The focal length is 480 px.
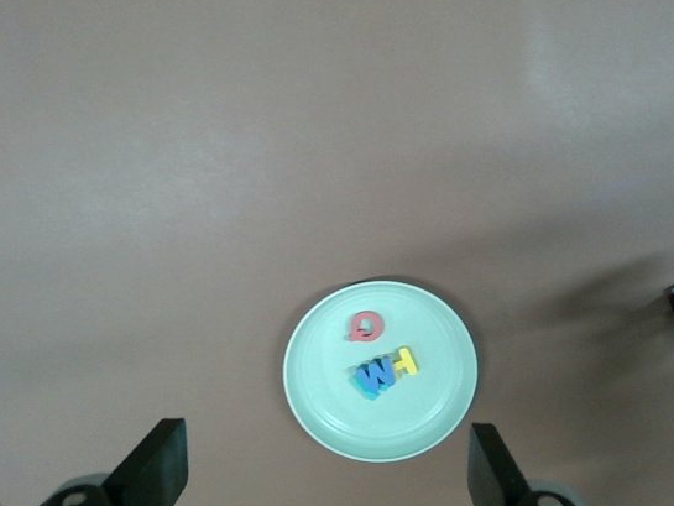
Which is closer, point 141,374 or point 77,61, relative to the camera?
point 77,61

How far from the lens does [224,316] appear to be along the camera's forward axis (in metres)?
0.51

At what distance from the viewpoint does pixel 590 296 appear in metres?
0.50

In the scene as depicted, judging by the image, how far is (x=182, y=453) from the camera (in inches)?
5.86

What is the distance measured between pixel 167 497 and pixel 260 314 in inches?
14.71

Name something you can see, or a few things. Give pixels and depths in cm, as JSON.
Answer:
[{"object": "mint plate", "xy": [380, 428], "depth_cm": 52.1}]

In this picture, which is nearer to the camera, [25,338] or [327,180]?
[327,180]

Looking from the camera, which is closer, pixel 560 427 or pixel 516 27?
pixel 516 27

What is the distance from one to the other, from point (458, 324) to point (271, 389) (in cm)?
21.2

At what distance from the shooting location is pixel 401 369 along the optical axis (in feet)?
1.67

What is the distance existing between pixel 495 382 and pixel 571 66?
33.6 centimetres

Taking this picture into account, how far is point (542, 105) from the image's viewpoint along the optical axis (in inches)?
18.43

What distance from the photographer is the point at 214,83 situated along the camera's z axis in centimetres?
47.1

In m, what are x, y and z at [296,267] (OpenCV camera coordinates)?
(-0.042, 0.016, 0.499)

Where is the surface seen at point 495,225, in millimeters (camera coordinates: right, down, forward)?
(163, -28, 488)

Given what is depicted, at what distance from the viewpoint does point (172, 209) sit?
1.612ft

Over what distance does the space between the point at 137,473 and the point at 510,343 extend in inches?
18.06

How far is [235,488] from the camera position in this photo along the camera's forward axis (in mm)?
541
